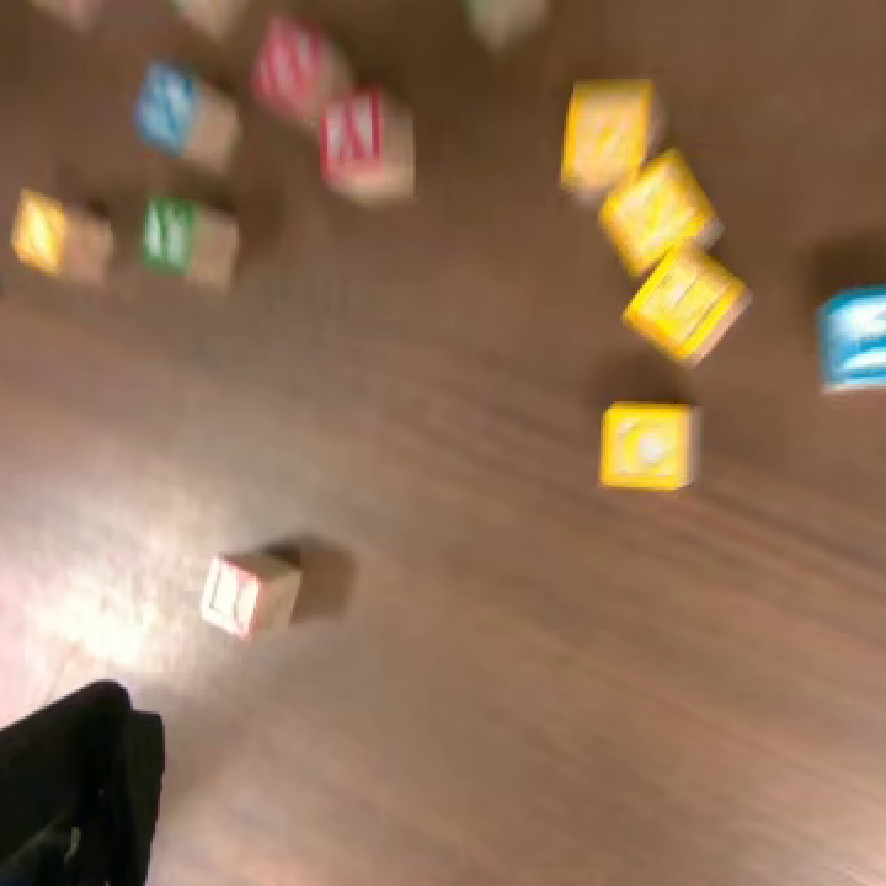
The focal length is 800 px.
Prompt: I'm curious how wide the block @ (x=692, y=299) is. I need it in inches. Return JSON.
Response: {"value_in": 1.3}

